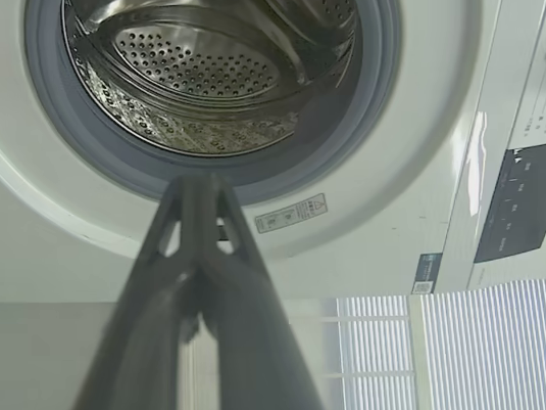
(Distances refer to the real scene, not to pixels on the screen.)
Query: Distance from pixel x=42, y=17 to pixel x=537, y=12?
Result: ~42.7 cm
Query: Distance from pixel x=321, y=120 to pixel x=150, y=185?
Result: ~19.6 cm
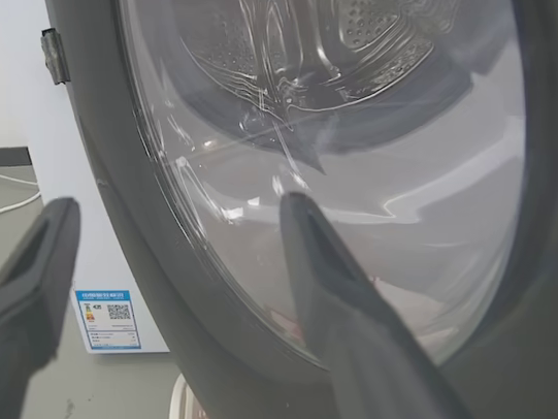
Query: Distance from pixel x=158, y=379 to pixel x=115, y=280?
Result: ~16.7 cm
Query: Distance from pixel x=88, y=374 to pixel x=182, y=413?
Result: ~28.6 cm
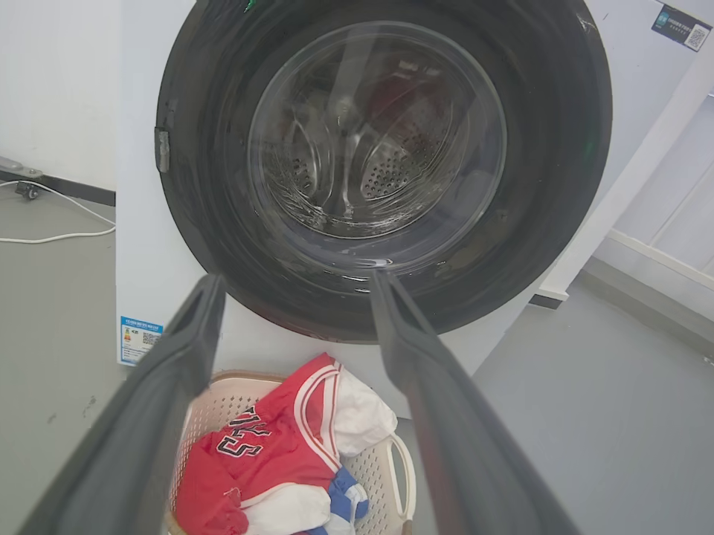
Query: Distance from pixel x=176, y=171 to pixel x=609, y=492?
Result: ~99.9 cm
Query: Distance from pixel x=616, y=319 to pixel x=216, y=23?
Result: ~169.0 cm
